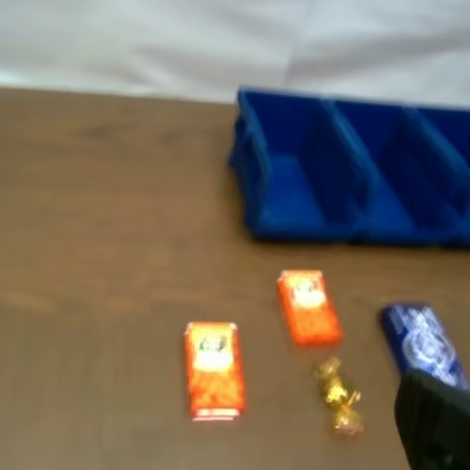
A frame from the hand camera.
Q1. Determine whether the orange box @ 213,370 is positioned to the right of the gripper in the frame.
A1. Yes.

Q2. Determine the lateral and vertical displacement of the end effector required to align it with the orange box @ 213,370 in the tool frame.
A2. Right: 1.2 cm; down: 14.6 cm.

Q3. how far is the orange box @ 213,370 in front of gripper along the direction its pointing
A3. 15.7 cm.

